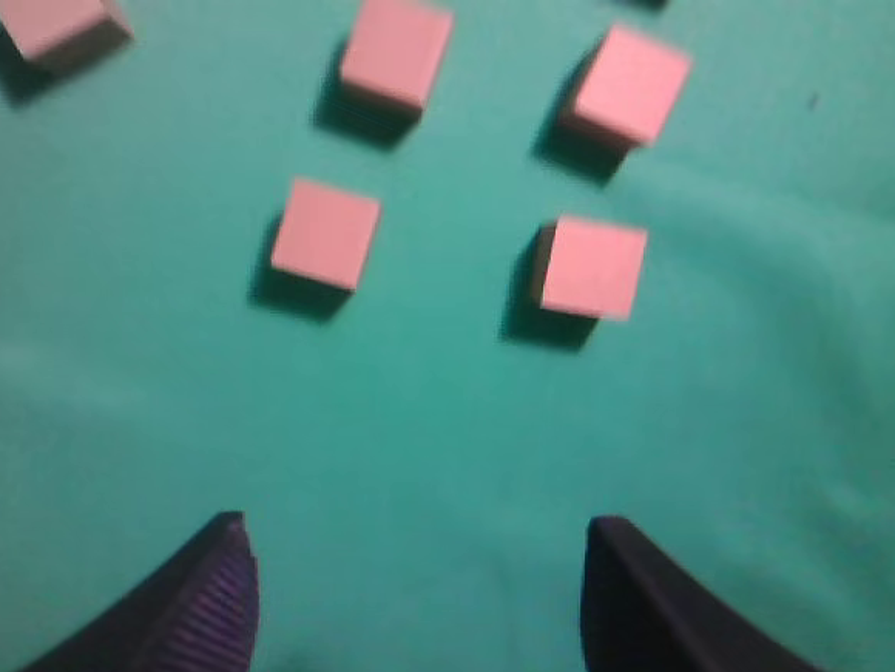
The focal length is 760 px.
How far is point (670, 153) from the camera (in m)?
0.304
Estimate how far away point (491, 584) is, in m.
0.305
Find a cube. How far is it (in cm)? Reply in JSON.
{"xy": [327, 230], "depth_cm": 26.9}
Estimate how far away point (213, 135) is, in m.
0.289
